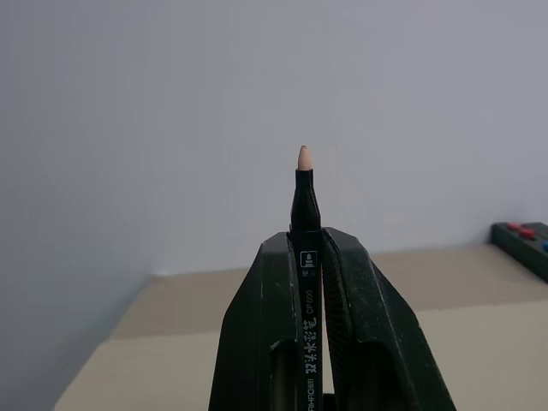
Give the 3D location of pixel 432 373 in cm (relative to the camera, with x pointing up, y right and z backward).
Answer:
(-2.7, 2.7, -5.5)

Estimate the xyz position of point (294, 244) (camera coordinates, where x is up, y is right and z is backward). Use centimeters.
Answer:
(-1.0, 0.6, -9.5)

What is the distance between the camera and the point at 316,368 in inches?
3.83

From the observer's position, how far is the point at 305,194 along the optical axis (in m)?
0.097

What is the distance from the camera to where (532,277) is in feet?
1.602

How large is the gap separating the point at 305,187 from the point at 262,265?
0.099 feet

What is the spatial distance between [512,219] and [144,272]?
711 millimetres

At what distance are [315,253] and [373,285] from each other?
2.7 centimetres

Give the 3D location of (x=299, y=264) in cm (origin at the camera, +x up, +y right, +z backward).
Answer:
(-1.5, 0.7, -9.4)

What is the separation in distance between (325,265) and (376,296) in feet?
0.072

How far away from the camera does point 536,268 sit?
492mm

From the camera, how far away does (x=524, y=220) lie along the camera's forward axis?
638 millimetres

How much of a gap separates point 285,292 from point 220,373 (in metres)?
0.020

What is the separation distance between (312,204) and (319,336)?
1.48 inches

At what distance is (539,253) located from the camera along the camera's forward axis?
19.20 inches

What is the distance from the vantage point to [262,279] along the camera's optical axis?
0.238 ft

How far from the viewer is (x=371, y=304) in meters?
0.065

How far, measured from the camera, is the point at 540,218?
638mm
